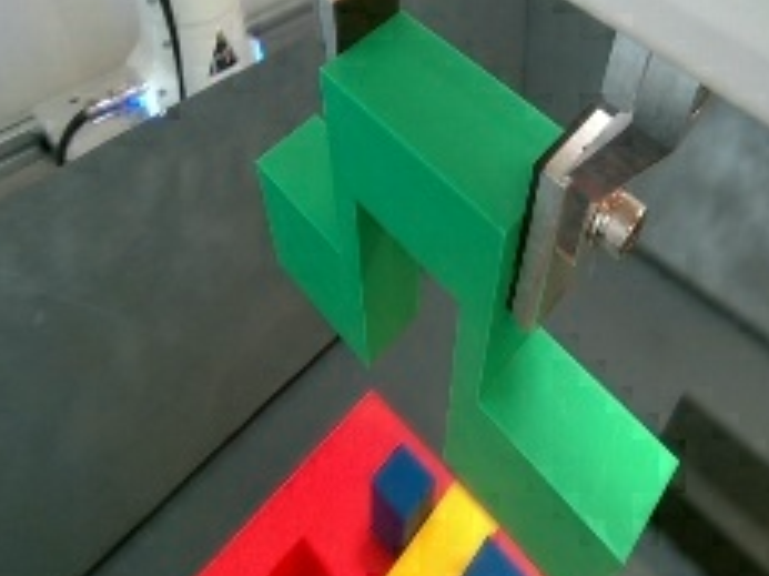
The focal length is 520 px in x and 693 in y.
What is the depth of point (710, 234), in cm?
57.3
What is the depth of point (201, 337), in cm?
44.1
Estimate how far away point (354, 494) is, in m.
0.377
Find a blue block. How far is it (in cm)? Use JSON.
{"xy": [404, 487], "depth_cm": 32.0}
